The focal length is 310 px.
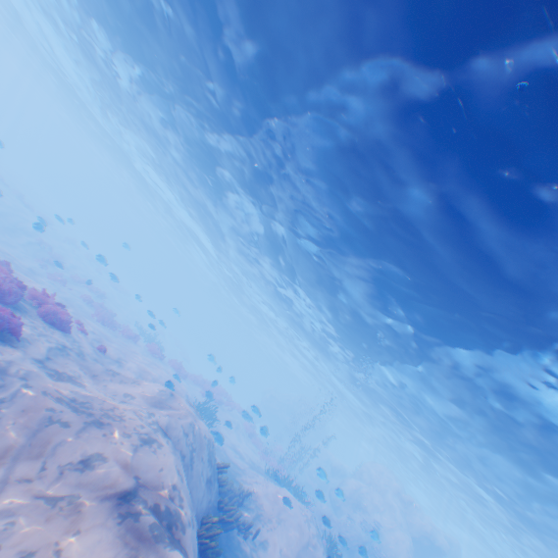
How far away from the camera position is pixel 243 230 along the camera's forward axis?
25.3 metres

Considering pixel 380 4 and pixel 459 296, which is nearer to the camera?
pixel 380 4

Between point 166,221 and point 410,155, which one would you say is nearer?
point 410,155

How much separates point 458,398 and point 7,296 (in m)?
20.0

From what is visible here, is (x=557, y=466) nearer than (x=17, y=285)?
No

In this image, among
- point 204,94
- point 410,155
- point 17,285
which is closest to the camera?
point 410,155

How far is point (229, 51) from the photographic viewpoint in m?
11.9

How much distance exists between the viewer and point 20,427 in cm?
561

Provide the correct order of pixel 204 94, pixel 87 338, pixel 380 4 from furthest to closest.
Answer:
pixel 204 94 > pixel 87 338 > pixel 380 4

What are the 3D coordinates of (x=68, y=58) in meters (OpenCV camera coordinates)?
(-19.70, -20.59, 30.65)

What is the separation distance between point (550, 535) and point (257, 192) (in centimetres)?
2863

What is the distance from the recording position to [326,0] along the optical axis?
7.86 m

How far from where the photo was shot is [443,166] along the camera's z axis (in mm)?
8298

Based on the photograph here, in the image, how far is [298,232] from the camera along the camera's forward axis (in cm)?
1777

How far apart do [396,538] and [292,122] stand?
103 feet

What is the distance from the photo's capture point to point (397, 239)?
11644mm

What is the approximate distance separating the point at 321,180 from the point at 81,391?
10.8 m

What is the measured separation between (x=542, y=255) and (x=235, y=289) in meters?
42.9

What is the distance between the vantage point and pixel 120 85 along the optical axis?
24.4m

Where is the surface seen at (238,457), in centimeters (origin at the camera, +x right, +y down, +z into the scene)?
(-263, 1182, 2030)

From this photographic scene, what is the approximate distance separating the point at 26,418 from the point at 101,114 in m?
39.8

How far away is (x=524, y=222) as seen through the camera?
7612 millimetres

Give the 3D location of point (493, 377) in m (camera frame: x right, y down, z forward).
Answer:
(8.93, 4.09, 12.70)
